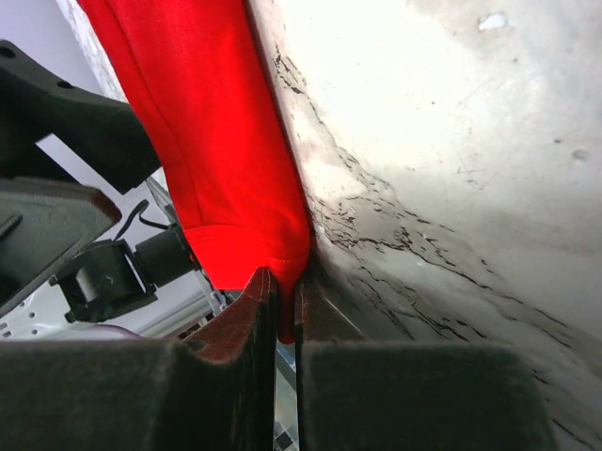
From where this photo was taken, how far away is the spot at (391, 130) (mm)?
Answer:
69 mm
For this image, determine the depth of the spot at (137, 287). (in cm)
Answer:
43.1 cm
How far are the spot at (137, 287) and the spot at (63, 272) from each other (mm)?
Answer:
78 mm
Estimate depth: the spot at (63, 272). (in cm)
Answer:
39.9 cm
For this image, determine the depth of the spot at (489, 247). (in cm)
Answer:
6.3 cm
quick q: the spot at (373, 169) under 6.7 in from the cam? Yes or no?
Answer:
yes
